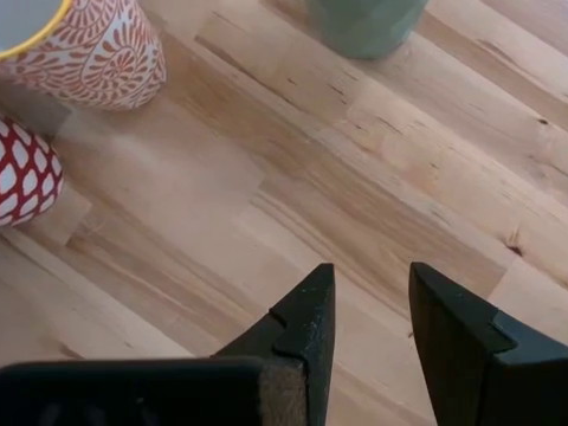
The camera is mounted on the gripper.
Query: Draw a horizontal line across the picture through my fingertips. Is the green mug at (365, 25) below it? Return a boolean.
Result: false
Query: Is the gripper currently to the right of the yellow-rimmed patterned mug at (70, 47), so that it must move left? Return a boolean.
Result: true
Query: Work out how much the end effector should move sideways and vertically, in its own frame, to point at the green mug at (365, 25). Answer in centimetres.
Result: right: 0.3 cm, up: 7.8 cm
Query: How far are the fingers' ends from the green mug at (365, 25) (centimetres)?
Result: 15.8 cm
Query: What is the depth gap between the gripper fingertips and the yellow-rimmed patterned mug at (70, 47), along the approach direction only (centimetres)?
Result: 9.2 cm
